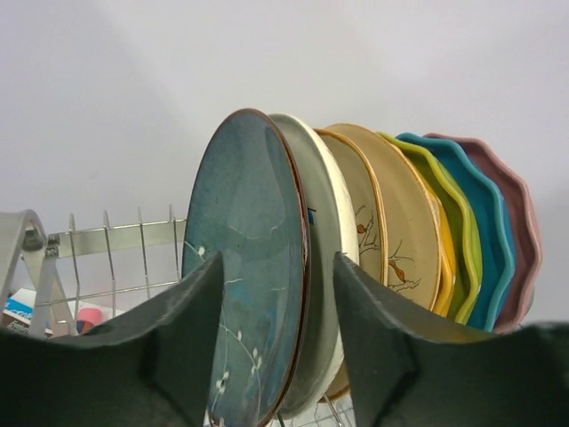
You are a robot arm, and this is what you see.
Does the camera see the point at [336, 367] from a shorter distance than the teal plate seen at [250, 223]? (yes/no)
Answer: yes
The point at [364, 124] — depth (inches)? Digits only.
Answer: 16.8
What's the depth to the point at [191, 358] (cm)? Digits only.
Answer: 9.0
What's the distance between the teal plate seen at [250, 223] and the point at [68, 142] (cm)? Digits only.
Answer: 39.7
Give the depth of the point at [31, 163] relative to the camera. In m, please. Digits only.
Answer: 0.522
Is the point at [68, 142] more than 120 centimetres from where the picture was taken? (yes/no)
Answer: no
